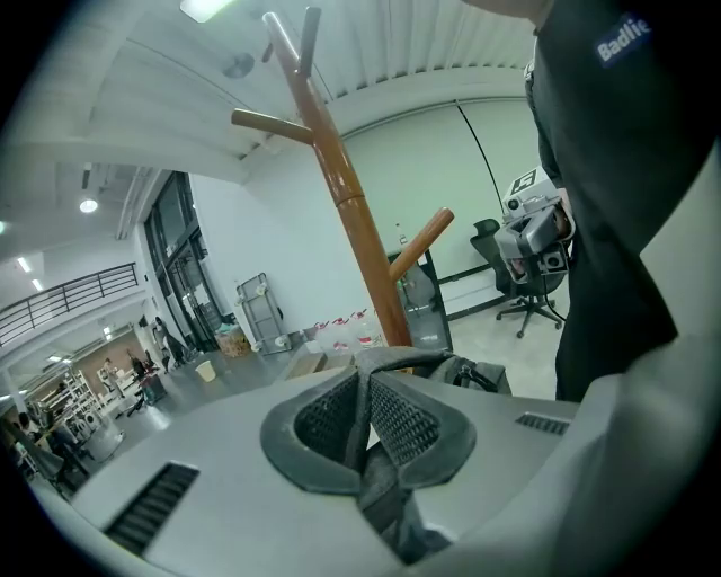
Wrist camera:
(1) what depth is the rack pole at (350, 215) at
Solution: 0.16 metres.
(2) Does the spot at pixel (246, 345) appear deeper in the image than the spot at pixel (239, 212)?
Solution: Yep.
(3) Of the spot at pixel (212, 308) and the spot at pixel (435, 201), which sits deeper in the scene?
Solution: The spot at pixel (212, 308).
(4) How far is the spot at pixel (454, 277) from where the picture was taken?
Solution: 1.96 metres.
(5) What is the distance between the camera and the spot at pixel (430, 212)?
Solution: 1.80 metres.
